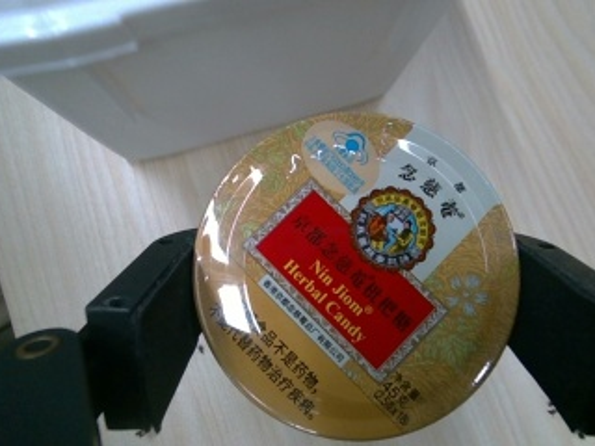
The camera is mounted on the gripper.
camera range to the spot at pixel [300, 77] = 16.7 cm.
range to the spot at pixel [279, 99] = 18.3 cm.
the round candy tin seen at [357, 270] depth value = 7.8 cm.
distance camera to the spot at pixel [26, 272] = 20.7 cm.
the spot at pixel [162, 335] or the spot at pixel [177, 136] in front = The spot at pixel [162, 335].
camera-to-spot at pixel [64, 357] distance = 6.0 cm.
